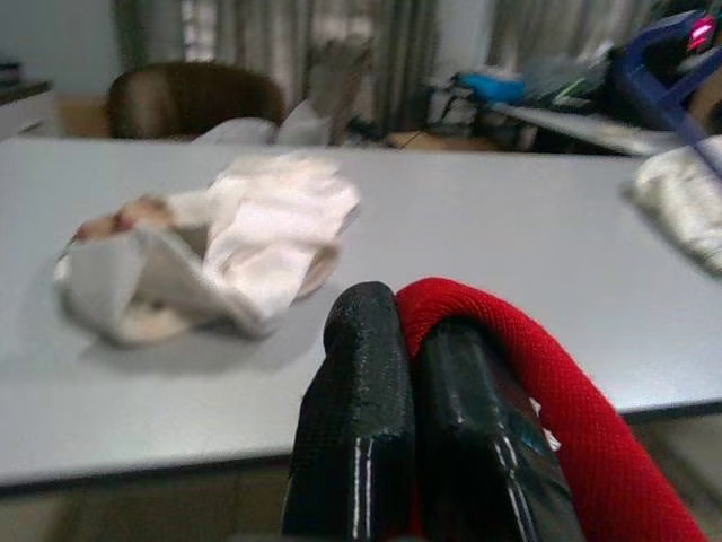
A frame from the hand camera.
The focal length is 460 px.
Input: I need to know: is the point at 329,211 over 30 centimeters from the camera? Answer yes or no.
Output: yes
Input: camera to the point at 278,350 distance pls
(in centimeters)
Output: approx. 30.2 centimeters
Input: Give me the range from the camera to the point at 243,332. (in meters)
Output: approx. 0.313 meters
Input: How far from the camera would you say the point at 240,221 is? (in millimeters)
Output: approx. 332 millimeters
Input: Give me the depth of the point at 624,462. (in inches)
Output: approx. 2.7 inches
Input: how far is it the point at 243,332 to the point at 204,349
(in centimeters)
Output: approx. 2.8 centimeters
